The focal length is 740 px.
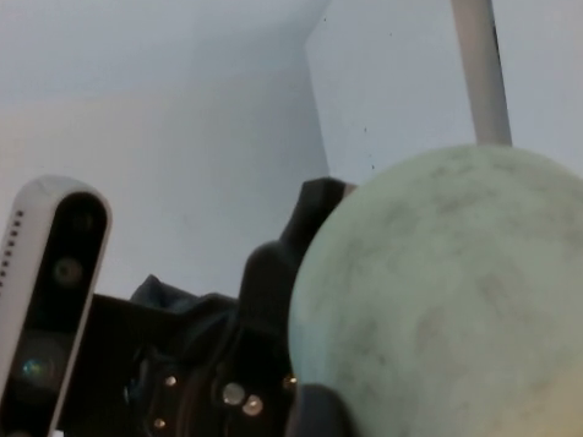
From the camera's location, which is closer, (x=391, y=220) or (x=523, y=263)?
(x=523, y=263)

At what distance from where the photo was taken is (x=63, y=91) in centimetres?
126.5

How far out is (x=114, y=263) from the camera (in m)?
1.335

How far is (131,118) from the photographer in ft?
4.390

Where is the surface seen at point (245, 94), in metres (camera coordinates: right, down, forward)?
(-0.086, -0.231, 1.392)

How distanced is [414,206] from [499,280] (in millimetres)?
27

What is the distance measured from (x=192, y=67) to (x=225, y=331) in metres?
1.120

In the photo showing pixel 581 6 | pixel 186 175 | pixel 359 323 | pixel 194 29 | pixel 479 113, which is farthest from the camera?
pixel 186 175

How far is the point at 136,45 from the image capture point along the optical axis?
3.697 feet

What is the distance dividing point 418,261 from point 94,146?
1.273 meters

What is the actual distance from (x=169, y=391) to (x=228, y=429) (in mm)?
21

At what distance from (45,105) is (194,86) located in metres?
0.265

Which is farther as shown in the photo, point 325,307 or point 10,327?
point 10,327

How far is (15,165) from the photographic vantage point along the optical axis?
4.201ft

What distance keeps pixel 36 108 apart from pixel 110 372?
114.8 cm

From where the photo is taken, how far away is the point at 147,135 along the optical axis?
1347 millimetres

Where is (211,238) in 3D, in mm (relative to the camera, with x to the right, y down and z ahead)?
(-149, 36, 1373)

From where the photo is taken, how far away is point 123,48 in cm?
112.1

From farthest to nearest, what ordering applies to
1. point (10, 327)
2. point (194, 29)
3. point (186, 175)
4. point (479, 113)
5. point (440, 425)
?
point (186, 175) → point (194, 29) → point (479, 113) → point (10, 327) → point (440, 425)

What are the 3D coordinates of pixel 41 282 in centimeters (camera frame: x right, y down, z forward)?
(-7.6, 1.9, 22.4)

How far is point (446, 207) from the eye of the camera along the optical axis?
0.385 ft

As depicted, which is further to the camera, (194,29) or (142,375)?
(194,29)

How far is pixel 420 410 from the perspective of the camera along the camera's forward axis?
90 millimetres
